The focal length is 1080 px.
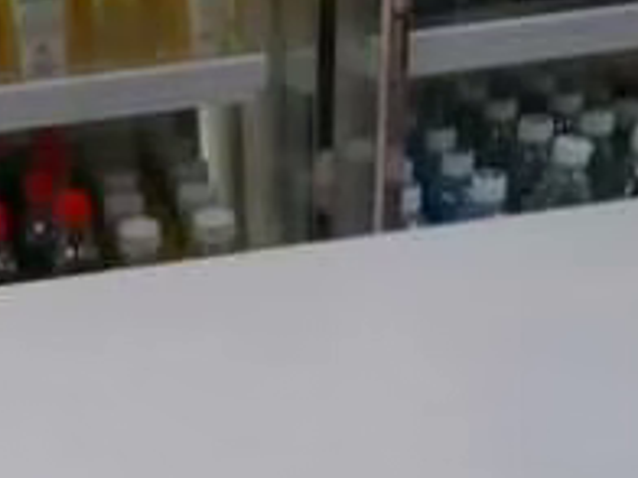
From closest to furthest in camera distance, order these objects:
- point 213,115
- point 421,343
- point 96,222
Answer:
1. point 421,343
2. point 96,222
3. point 213,115

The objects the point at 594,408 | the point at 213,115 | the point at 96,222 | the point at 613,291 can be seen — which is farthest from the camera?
the point at 213,115

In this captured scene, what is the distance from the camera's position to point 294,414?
326 millimetres

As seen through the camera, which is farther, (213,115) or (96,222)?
(213,115)

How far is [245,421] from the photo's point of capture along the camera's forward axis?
321 mm

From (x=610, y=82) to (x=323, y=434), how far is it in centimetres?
106.1

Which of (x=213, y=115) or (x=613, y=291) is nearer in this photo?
(x=613, y=291)

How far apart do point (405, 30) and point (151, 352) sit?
56.7 cm

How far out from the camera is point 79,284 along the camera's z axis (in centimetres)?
39.2

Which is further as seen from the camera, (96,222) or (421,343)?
(96,222)

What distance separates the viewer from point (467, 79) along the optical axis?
1.26 m

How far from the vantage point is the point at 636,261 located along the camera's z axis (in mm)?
421

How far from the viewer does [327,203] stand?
907 mm

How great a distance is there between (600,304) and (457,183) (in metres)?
0.71

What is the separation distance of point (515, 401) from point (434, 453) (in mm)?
38

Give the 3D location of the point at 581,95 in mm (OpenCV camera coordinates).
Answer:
(269, -151, 1268)

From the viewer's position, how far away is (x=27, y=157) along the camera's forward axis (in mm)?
1049

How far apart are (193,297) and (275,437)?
0.09m

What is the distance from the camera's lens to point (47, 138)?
1066 millimetres

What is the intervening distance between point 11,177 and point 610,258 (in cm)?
71.9

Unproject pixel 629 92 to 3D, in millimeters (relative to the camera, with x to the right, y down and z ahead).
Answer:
(326, -157, 1305)

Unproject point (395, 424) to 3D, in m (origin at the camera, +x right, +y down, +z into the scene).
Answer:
(0.021, 0.054, 0.324)

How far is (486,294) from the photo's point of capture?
39.9 cm
